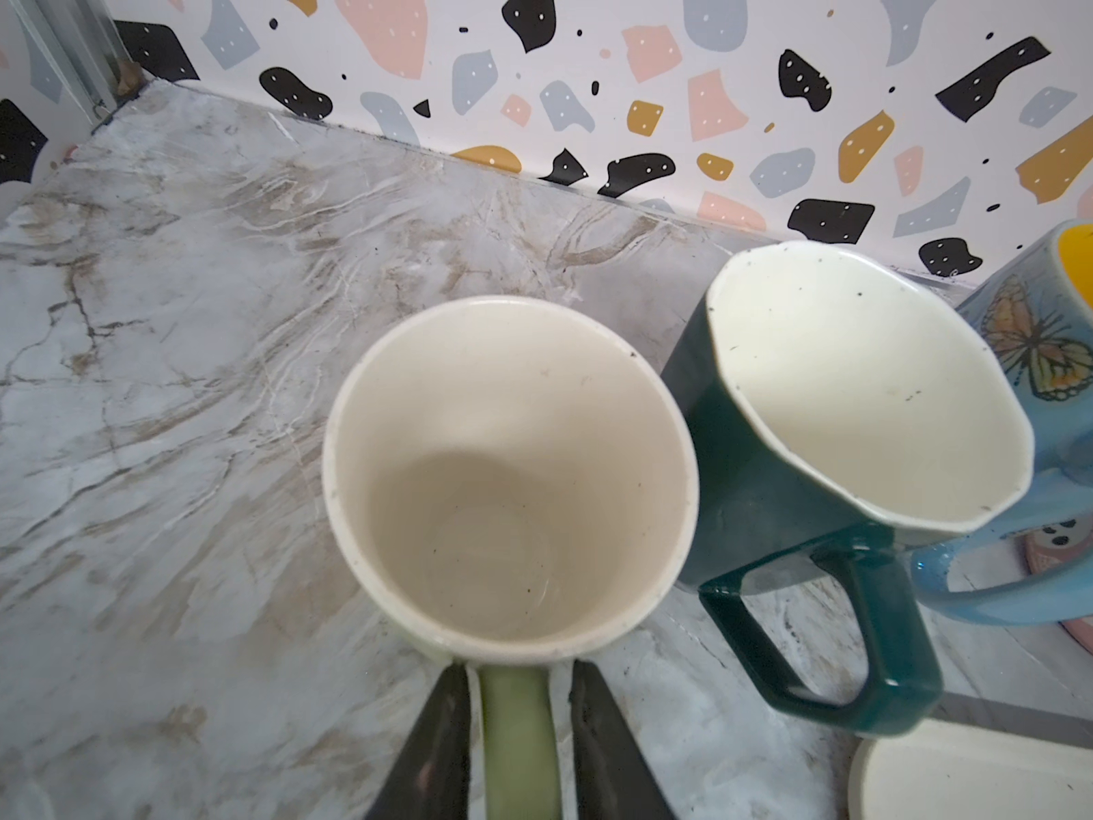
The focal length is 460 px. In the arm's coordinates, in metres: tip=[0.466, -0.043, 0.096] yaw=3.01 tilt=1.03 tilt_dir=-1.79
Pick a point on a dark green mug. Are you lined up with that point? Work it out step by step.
Dark green mug: at (856, 396)
Going straight down, the gripper lands at: (520, 697)
Offset right in the image ≈ 0.110 m
Offset up in the image ≈ 0.080 m
Image right, in the arm's axes = (cos(yaw), sin(yaw)) = (cos(3.01), sin(3.01)) = (-0.991, 0.131)
Image up, in the arm's axes = (-sin(yaw), cos(yaw)) = (-0.131, -0.991)
Move = offset right × image right + offset up × image up = 0.110 × (-0.991, 0.131) + 0.080 × (-0.131, -0.991) = (-0.119, -0.065) m
Target = tip + move = (0.466, -0.043) + (-0.119, -0.065) = (0.347, -0.108) m
Distance to move = √((-0.119)² + (-0.065)²) = 0.136 m
Lined up (within 0.02 m)? 0.136 ≥ 0.02, so no
